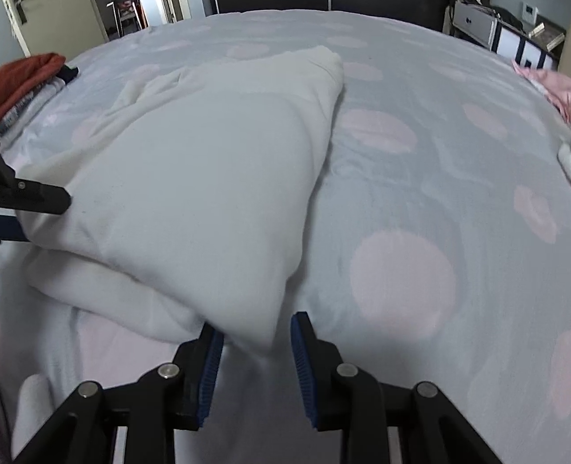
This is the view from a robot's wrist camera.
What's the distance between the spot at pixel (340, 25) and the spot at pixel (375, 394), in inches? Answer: 26.3 inches
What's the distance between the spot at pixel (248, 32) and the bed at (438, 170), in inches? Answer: 18.5 inches
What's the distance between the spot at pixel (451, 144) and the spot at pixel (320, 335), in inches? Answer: 8.6 inches
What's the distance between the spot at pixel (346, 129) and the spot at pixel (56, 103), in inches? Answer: 21.3 inches
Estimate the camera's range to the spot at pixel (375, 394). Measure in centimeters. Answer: 6.5 centimeters
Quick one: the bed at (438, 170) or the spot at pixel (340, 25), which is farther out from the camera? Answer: The spot at pixel (340, 25)
